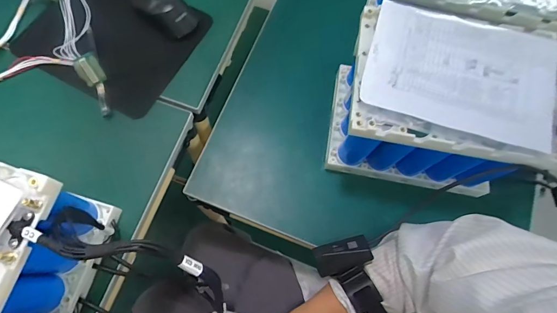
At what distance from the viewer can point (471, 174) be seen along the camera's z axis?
0.48 metres

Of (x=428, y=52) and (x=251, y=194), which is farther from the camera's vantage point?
(x=251, y=194)

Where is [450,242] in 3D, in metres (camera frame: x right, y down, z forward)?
(0.189, 0.095, 0.393)

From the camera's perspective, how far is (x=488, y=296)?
1.027 feet

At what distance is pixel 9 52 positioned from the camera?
478 millimetres

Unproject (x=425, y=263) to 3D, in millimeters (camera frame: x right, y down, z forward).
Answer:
(161, 118, 391)

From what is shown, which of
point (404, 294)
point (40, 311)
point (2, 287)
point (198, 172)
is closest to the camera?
point (2, 287)

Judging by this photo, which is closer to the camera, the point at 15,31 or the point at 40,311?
the point at 40,311

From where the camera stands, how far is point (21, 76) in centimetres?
47.1

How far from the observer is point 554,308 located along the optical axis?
0.827 ft

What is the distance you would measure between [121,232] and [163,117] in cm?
16.1

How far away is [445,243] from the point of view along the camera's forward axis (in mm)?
395

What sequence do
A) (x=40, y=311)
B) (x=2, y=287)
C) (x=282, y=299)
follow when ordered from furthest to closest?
(x=282, y=299) → (x=40, y=311) → (x=2, y=287)

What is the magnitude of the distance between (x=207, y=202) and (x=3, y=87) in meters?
0.33

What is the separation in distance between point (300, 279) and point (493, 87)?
16.41 inches

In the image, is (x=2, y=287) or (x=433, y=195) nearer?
(x=2, y=287)

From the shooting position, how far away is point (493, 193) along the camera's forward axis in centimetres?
51.6

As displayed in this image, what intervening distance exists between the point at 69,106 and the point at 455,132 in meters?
0.50

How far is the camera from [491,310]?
305 mm

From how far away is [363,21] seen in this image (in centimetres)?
44.7

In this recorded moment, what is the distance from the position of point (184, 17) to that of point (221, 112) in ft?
0.51

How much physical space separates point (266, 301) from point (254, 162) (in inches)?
9.89

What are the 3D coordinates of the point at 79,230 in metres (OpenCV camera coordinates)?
(-0.230, 0.086, 0.387)
